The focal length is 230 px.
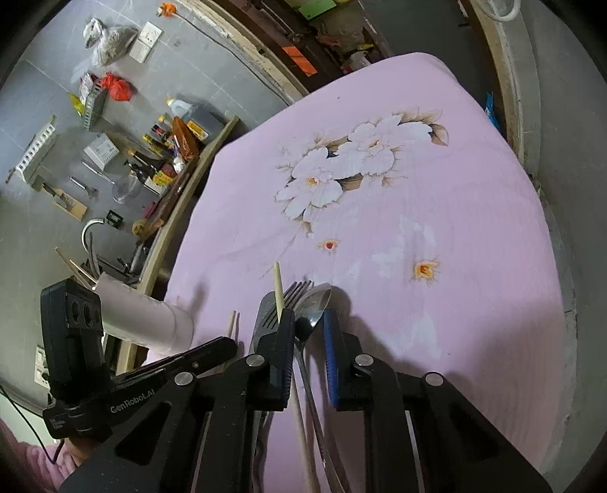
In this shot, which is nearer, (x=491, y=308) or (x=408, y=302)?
(x=491, y=308)

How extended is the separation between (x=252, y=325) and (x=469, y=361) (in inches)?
5.87

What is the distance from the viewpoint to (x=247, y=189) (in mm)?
307

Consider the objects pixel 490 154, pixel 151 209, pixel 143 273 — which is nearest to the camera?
pixel 490 154

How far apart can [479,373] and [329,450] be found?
0.276 feet

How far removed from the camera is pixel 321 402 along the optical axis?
11.0 centimetres

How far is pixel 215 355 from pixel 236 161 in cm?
34.5

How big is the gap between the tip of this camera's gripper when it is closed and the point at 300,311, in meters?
0.006

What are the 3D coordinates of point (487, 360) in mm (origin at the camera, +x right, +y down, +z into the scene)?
(79, 45, 70)

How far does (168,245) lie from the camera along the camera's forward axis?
1.665ft

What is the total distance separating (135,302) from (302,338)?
0.197 metres

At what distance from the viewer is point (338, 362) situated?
0.080 metres

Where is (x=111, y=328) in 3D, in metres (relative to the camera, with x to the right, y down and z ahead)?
(-0.205, 0.077, 0.175)

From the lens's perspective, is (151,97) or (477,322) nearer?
(477,322)

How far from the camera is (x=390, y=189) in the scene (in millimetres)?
150

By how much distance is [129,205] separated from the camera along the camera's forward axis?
82.4 cm

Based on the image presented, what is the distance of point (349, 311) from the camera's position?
0.418 ft

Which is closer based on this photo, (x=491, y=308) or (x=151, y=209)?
(x=491, y=308)

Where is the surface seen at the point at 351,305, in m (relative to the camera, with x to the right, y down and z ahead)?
(0.026, 0.028, 0.128)

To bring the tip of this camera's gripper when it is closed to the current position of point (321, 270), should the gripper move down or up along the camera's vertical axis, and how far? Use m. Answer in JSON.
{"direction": "up", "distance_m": 0.027}

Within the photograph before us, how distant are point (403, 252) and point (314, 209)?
0.302ft

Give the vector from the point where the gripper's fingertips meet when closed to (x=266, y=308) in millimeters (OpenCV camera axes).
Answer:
(-29, 1, 34)

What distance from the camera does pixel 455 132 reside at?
0.133 meters

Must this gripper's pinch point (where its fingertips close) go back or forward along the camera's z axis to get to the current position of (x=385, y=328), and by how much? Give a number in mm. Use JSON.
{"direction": "back", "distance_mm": 20}

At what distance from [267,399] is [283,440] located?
79 mm

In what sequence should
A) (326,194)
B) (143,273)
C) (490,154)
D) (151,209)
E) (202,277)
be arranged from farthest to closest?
(151,209) → (143,273) → (202,277) → (326,194) → (490,154)

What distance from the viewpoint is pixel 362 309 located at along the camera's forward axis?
12.2 cm
